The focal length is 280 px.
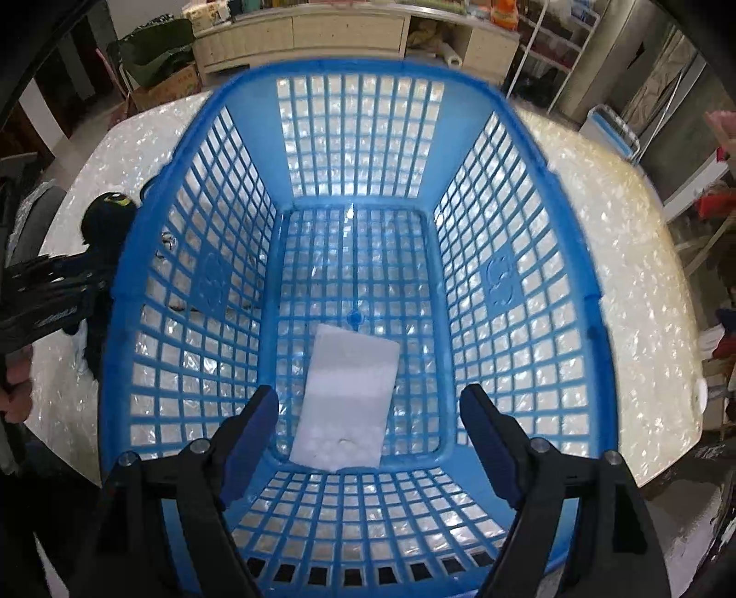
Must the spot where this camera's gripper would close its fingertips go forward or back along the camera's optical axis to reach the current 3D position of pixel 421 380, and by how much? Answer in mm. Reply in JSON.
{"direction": "forward", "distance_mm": 65}

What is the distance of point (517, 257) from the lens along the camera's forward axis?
128 mm

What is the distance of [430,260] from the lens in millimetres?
223

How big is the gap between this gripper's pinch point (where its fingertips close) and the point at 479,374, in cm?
7.3

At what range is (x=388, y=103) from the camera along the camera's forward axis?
0.15m

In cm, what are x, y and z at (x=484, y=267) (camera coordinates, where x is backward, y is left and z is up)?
(-15.9, -6.9, 2.7)

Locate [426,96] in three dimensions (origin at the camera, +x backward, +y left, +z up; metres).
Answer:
(-0.146, -0.038, 0.145)

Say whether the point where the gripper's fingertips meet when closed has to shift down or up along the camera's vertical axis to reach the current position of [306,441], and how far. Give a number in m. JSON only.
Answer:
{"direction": "down", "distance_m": 0.046}

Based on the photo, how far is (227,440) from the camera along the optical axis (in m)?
0.07

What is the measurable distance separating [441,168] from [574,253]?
0.461ft

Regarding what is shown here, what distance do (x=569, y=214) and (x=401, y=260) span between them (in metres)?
0.14

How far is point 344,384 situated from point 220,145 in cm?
16.6

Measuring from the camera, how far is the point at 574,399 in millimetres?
83

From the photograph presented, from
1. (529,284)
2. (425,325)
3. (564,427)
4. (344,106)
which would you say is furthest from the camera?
(425,325)

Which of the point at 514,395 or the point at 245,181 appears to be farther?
the point at 245,181

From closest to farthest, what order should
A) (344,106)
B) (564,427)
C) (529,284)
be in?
1. (564,427)
2. (529,284)
3. (344,106)

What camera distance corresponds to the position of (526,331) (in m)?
0.12

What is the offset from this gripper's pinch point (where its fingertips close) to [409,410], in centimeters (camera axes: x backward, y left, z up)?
(-5.8, -2.6, -3.1)

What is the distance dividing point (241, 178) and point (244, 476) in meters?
0.17

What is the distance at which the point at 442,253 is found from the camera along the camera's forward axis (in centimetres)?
21.7

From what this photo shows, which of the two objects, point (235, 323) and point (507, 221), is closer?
point (507, 221)

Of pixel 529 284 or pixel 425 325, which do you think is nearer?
pixel 529 284

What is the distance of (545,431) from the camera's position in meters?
0.10

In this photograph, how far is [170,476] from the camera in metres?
0.05

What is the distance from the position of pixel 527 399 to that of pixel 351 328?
0.12 m

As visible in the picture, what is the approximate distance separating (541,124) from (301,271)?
46.6 cm

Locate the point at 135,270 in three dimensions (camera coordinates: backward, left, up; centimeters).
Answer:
(-7.7, 8.8, 1.6)
